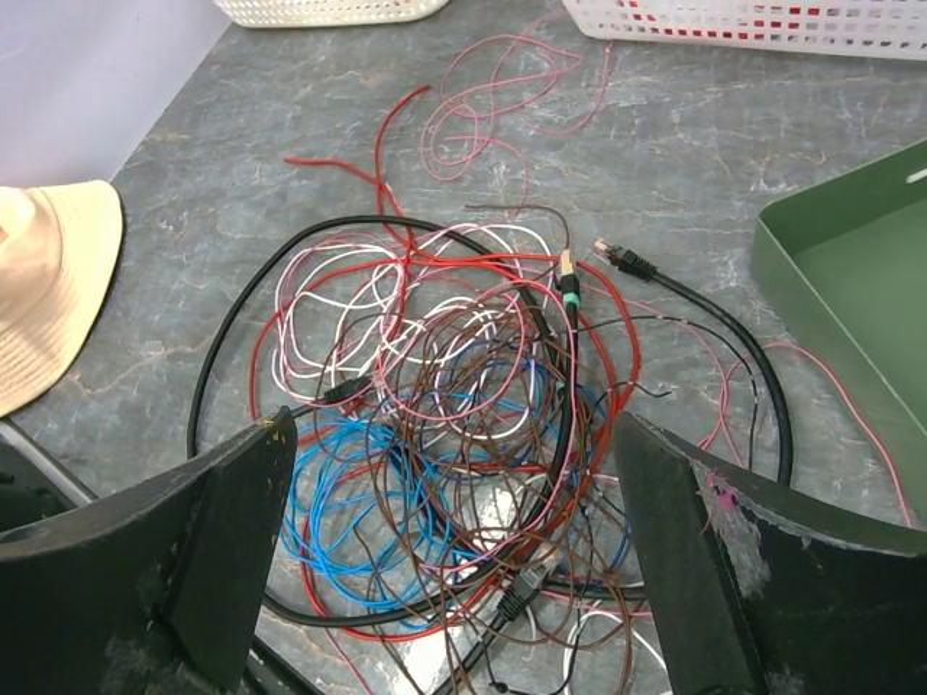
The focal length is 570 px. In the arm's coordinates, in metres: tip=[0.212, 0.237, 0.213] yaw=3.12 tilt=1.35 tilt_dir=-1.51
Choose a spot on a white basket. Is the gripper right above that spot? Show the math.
White basket: pixel (845, 28)
Spot straight below the gripper: (569, 530)
Error right in the picture ≈ 0.201 m
Error up in the picture ≈ 0.280 m
Picture right, in the arm's axes = (cos(yaw), sin(yaw)) = (cos(3.12), sin(3.12)) = (-1.000, 0.022)
Picture up, in the arm's axes = (-sin(yaw), cos(yaw)) = (-0.022, -1.000)
Move = error right · picture right + error up · picture up = 0.201 · (-1.000, 0.022) + 0.280 · (-0.022, -1.000) = (-0.207, -0.276) m
Goal = tip + move = (0.212, 0.237) + (-0.207, -0.276) = (0.005, -0.039) m
Length of the move = √((-0.207)² + (-0.276)²) = 0.345 m
Lined up (within 0.02 m)? 0.345 ≥ 0.02, so no
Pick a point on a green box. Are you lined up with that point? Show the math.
Green box: pixel (837, 264)
Spot straight below the gripper: (569, 530)
Error right in the picture ≈ 0.167 m
Error up in the picture ≈ 0.141 m
Picture right, in the arm's axes = (cos(yaw), sin(yaw)) = (cos(3.12), sin(3.12)) = (-1.000, 0.022)
Picture up, in the arm's axes = (-sin(yaw), cos(yaw)) = (-0.022, -1.000)
Move = error right · picture right + error up · picture up = 0.167 · (-1.000, 0.022) + 0.141 · (-0.022, -1.000) = (-0.170, -0.137) m
Goal = tip + move = (0.212, 0.237) + (-0.170, -0.137) = (0.042, 0.100) m
Length of the move = √((-0.170)² + (-0.137)²) = 0.218 m
Lined up (within 0.02 m)? 0.218 ≥ 0.02, so no
